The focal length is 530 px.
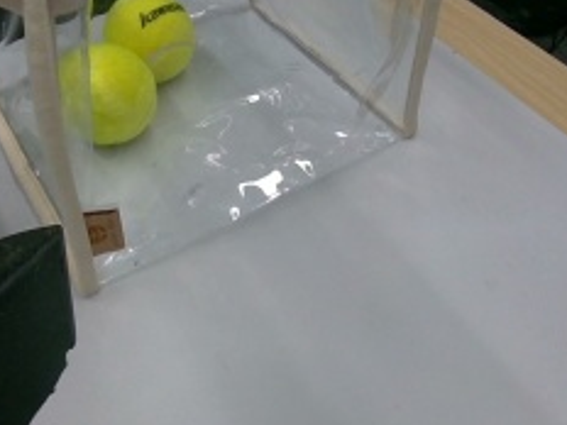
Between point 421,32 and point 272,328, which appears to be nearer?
point 272,328

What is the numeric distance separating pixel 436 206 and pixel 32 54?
0.818 feet

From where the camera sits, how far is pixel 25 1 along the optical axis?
19.8 centimetres

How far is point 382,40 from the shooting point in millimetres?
457

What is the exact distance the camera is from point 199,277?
311 mm

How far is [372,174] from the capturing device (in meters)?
0.363

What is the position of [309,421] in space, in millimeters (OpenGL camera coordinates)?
(13, -104, -263)

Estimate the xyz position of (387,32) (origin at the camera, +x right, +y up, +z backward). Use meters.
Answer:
(0.091, 0.157, -0.463)

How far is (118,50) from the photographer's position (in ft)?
1.122

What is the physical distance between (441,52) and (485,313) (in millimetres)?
244

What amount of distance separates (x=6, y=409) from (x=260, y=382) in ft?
0.715

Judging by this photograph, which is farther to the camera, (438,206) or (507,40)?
(507,40)

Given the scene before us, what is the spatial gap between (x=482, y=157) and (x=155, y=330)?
25.0 cm

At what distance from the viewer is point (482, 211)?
346mm

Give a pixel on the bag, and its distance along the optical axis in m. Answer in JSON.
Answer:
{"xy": [421, 30], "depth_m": 0.323}

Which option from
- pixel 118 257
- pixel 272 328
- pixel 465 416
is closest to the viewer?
pixel 465 416

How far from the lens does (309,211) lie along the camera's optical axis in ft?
1.125

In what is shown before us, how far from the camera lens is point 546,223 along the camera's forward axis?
13.42 inches
